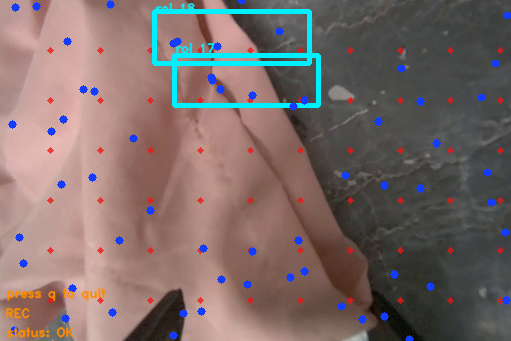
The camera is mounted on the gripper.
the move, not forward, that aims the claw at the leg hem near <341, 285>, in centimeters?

2.3 right / 0.7 up

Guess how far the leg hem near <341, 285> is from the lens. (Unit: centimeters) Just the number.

9.2

